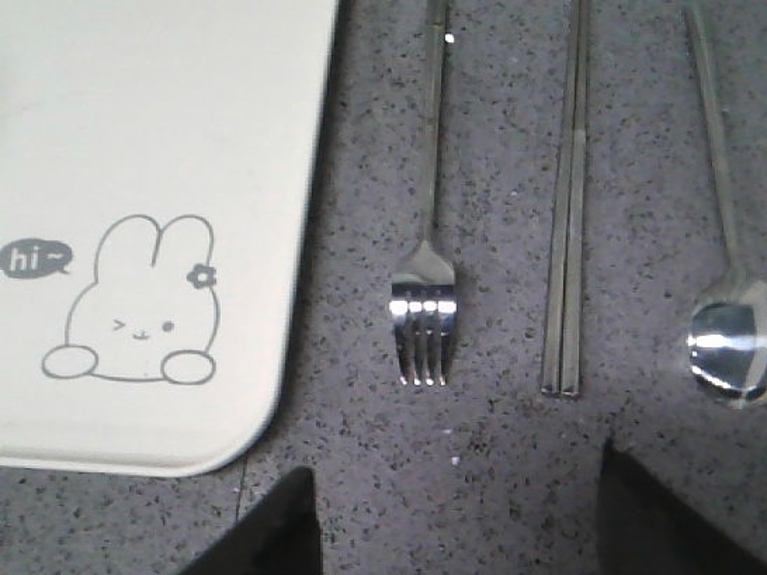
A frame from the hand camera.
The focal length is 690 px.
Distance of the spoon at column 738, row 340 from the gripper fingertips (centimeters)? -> 17.6 cm.
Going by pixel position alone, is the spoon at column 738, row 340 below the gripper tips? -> No.
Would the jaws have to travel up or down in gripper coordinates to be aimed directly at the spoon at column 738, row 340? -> Down.
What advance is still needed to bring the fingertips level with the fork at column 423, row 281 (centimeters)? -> 14.8 cm.
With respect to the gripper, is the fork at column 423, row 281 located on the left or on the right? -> Left.
